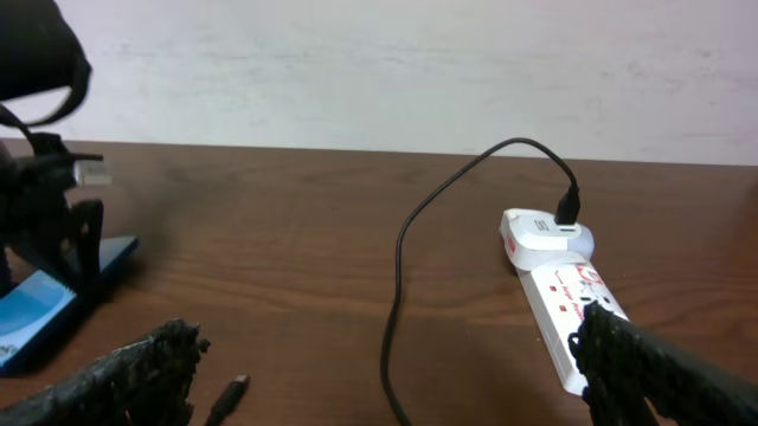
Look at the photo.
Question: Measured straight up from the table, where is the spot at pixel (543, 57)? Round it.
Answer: 0.14m

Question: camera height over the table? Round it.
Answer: 0.24m

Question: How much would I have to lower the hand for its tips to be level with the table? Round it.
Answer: 0.16m

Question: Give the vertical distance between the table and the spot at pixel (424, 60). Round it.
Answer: 0.13m

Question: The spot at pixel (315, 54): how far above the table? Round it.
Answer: 0.14m

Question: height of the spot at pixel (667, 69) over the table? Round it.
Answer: 0.13m

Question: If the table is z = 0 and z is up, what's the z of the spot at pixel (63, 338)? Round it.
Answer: 0.00m

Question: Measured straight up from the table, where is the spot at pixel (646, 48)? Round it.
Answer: 0.15m

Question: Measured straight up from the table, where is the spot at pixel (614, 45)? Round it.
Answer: 0.16m

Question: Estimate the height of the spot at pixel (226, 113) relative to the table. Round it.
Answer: 0.05m

